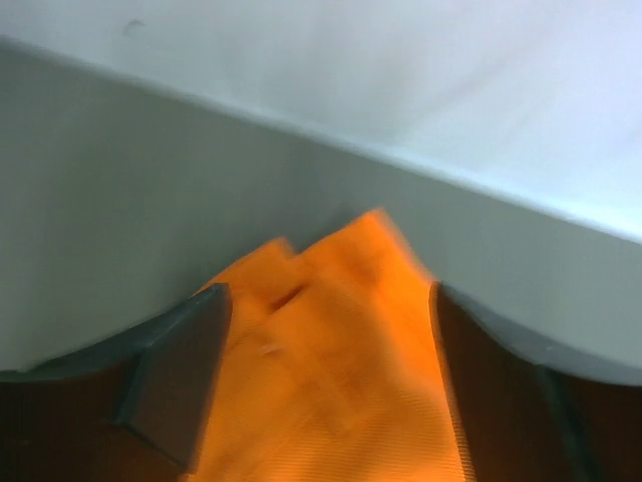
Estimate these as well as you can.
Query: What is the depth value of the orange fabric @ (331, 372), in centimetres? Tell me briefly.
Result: Approximately 16.8 centimeters.
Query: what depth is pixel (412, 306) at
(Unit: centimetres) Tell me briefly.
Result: Maybe 18.6 centimeters.
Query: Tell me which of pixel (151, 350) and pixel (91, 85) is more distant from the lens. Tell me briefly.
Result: Pixel (91, 85) is further.
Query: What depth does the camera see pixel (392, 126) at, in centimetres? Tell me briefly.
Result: Depth: 20.8 centimeters.
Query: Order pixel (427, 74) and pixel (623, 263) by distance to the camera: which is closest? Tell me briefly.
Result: That's pixel (427, 74).
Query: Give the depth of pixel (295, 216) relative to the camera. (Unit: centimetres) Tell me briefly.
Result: Around 19.7 centimeters.
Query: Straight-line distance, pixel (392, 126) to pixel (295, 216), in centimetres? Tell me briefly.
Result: It's about 7.1 centimeters.
